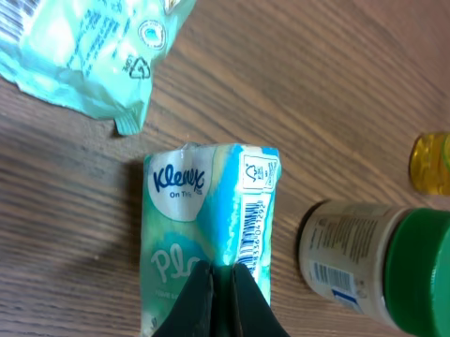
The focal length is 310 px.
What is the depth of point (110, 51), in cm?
11.7
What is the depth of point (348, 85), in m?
0.232
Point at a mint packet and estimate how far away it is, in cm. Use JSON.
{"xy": [78, 50], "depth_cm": 11.3}
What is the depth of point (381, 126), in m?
0.254
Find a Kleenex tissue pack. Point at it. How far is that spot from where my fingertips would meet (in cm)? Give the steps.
Where the fingertips would meet: pixel (230, 278), depth ≈ 9.5 cm
Kleenex tissue pack: pixel (209, 183), depth ≈ 9.6 cm
Ahead = object depth - fingertip depth = 9.6 - 9.5 = 0.1 cm
Right of the fingertips ≈ -0.7 cm
Down from the fingertips ≈ -3.0 cm
Total distance = √(ahead² + right² + down²) = √(0.1² + (-0.7)² + (-3.0)²) = 3.1 cm
